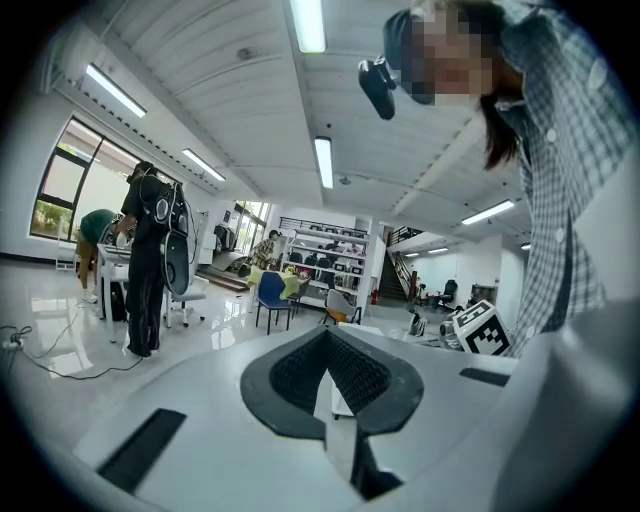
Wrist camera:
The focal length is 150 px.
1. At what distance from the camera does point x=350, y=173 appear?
around 2.6 meters
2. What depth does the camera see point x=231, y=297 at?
around 2.8 meters
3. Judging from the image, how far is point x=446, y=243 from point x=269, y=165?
around 6.2 meters
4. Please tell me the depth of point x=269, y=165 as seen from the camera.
around 2.7 meters
